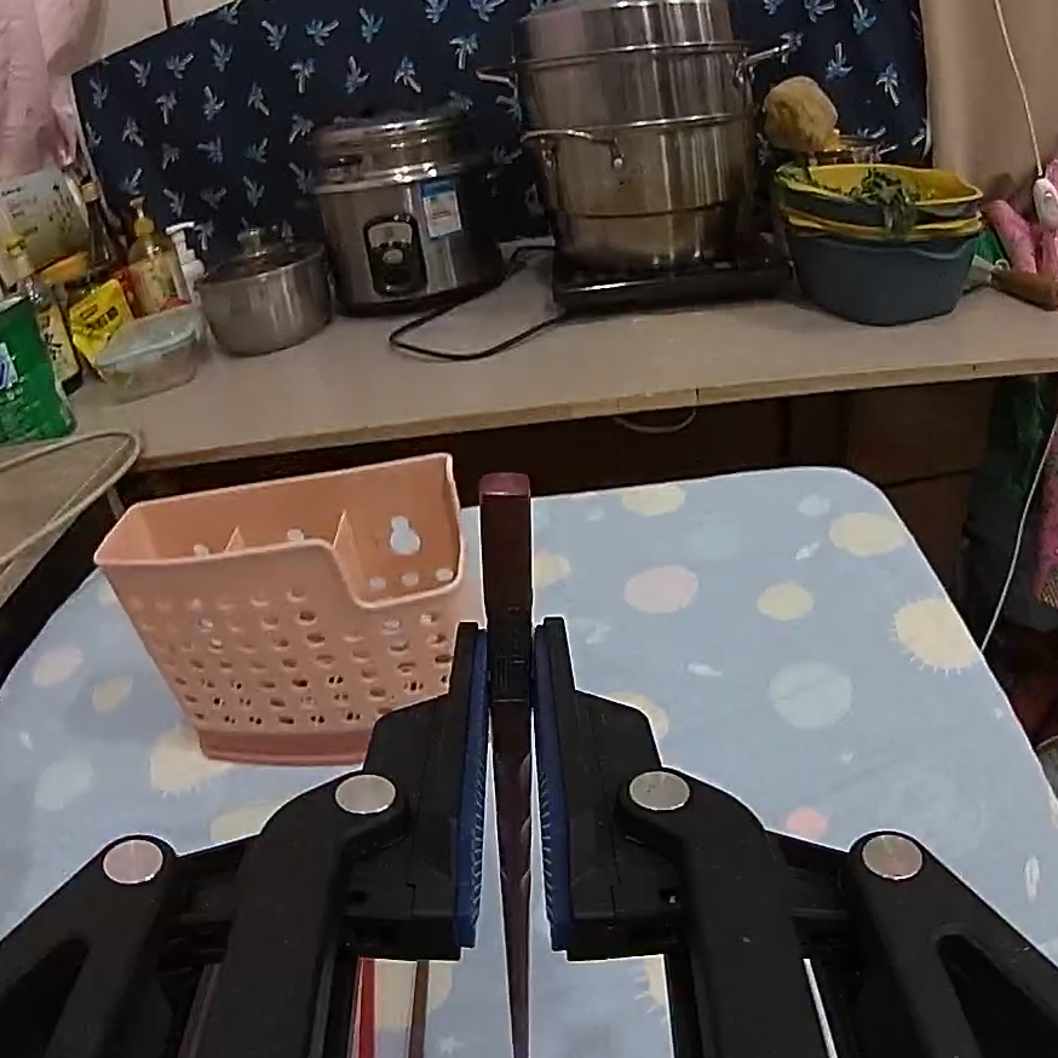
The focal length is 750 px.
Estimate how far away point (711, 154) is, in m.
0.777
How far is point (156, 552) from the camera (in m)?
0.399
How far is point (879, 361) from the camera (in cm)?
66.0
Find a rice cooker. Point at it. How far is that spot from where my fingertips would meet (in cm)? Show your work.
Where the fingertips would meet: pixel (519, 669), depth ≈ 12.9 cm
Rice cooker: pixel (397, 182), depth ≈ 89.3 cm
Ahead = object depth − fingertip depth = 89.3 − 12.9 = 76.4 cm
Right of the fingertips ≈ -14.7 cm
Down from the fingertips ≈ -38.9 cm
Distance = √(ahead² + right² + down²) = √(76.4² + (-14.7)² + (-38.9)²) = 87.0 cm
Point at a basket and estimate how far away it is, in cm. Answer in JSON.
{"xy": [303, 608], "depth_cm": 34.1}
